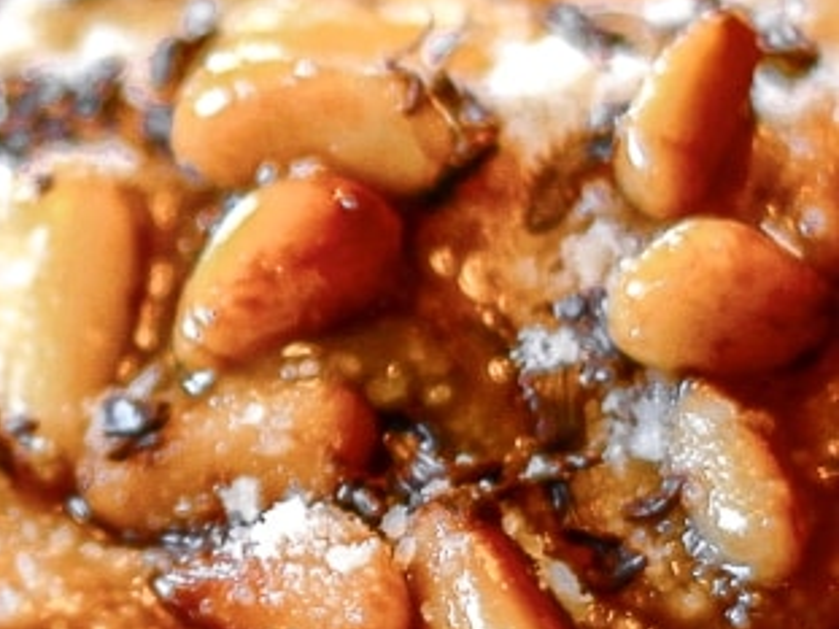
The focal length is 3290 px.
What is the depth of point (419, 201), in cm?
13.5
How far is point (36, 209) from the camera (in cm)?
13.8
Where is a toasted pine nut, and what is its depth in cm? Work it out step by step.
Pixel: (52, 298)
Opposite edges: (41, 454), (66, 166)
Span in pixels = √((66 − 41)² + (454 − 166)²) = 289 px
Real span ≈ 1.2 cm
Distance = focal length × real span / span in pixels = 3290 × 1.2 / 289 = 13.7 cm
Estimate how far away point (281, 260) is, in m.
0.132
